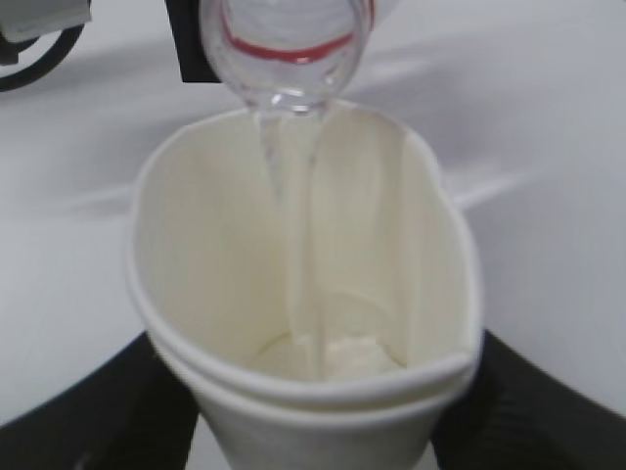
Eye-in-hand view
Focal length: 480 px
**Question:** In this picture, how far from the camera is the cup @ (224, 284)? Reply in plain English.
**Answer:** Maybe 136 mm.

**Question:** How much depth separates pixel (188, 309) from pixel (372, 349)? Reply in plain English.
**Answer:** My estimate is 51 mm.

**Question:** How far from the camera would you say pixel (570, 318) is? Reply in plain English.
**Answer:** 189 mm from the camera.

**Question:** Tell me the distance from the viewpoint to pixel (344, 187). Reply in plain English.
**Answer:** That's 131 mm.

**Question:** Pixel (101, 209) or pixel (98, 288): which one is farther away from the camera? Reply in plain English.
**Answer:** That would be pixel (101, 209).

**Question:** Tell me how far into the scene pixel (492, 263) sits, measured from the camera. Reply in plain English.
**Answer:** 210 mm, roughly.

